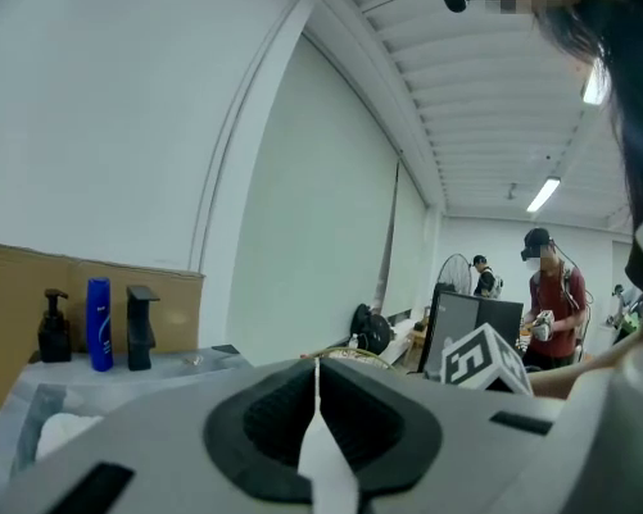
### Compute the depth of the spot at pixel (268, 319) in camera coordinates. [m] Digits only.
0.867

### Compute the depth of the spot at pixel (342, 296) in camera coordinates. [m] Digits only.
1.370

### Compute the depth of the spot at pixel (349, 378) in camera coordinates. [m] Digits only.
0.077

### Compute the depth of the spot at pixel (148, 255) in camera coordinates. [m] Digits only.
0.367

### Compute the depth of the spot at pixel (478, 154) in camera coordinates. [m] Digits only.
2.016

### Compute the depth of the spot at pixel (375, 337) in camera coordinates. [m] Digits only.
1.539

